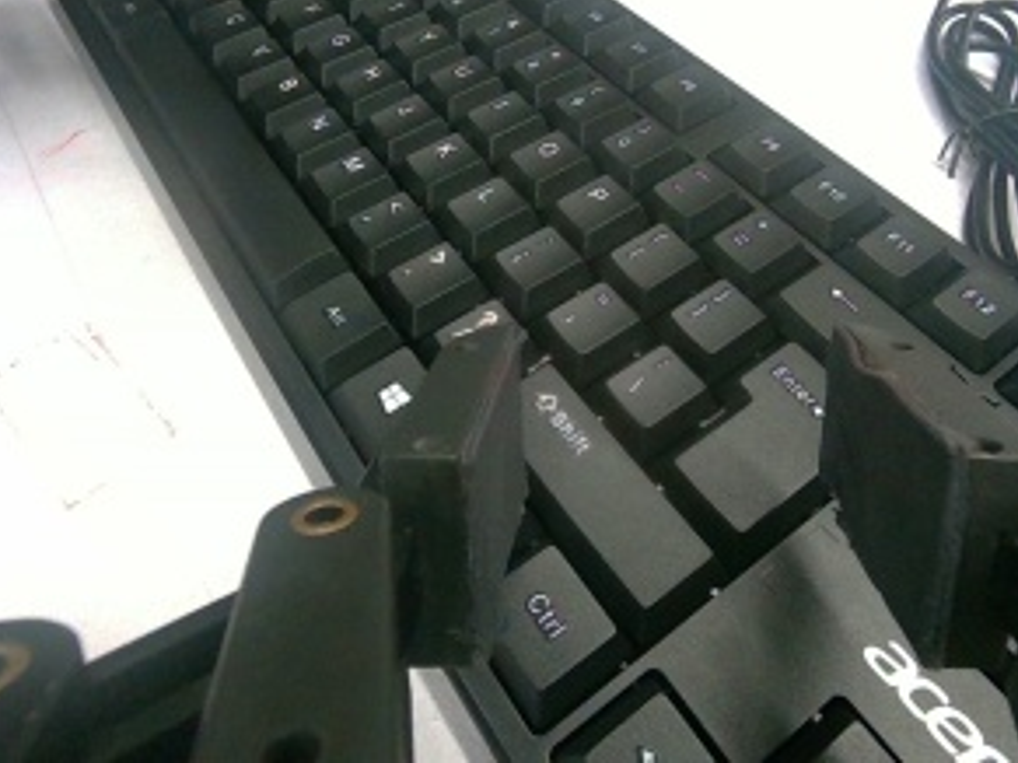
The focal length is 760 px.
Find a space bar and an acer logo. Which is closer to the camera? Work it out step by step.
Space bar: at (292, 260), depth: about 15.6 cm
Acer logo: at (949, 726), depth: about 10.6 cm
Compare the depths: 10.6 < 15.6
Answer: acer logo
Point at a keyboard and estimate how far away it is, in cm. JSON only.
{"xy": [456, 159], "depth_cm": 17.1}
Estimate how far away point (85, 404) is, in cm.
15.8
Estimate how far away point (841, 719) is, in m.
0.107
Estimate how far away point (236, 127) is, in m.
0.183
